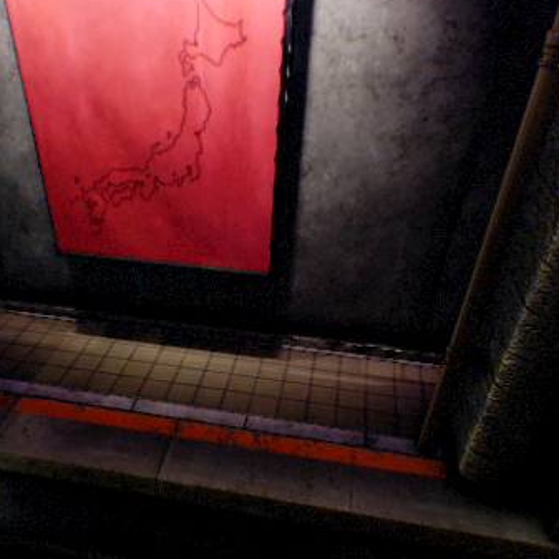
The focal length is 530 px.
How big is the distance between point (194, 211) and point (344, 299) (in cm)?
230

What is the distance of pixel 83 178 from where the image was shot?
6.04m

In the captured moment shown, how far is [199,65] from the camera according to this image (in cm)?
538

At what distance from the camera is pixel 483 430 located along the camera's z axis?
197 inches

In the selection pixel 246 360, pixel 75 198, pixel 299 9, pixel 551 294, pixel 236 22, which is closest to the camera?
pixel 551 294

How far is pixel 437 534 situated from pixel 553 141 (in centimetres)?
360

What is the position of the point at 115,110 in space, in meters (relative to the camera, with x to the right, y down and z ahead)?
(-1.69, -1.66, 5.66)

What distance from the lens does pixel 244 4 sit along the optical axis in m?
5.11

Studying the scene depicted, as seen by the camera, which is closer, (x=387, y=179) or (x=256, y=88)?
(x=256, y=88)

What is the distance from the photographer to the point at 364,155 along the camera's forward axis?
625 cm

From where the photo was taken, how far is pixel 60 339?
23.6ft

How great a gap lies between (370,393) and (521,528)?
222cm

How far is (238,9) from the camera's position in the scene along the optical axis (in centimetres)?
513

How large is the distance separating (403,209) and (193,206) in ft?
7.89

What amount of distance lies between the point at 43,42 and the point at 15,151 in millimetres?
1786

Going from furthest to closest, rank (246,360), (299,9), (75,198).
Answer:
(246,360) > (75,198) > (299,9)

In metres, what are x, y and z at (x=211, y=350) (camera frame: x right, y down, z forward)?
(-0.94, 1.01, 7.17)

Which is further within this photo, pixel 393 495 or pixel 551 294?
pixel 393 495

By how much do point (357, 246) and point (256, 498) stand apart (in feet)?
10.7

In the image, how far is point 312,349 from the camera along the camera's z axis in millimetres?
7346

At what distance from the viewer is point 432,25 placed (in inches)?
222

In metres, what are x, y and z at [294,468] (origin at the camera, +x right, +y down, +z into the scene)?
(0.16, 2.04, 5.44)

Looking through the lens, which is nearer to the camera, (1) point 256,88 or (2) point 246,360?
(1) point 256,88
